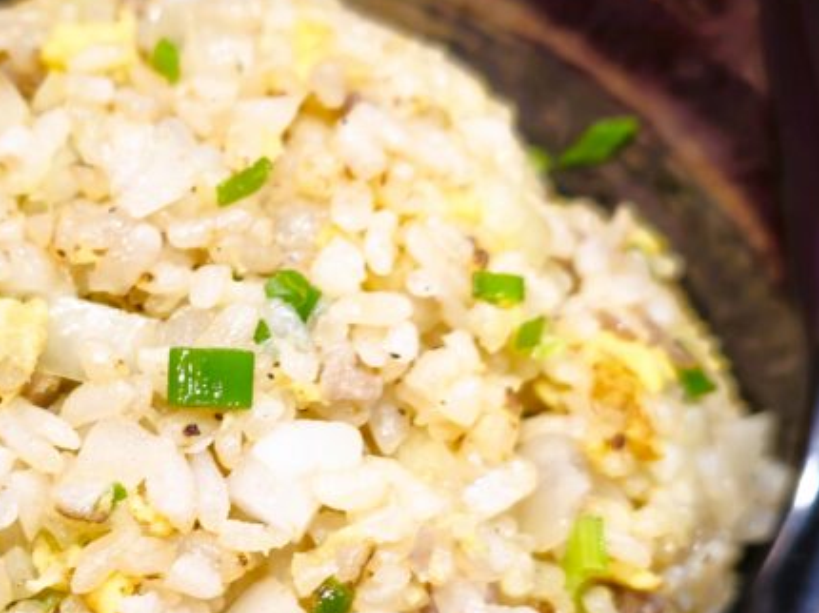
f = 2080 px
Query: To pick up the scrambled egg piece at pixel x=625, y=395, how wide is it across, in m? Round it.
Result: about 0.01 meters
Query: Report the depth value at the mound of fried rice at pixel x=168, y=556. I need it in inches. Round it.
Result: about 9 inches
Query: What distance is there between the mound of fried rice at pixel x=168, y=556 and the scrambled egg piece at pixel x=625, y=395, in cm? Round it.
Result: about 6 centimeters
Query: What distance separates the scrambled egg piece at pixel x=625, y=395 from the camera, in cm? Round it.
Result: about 25 centimeters
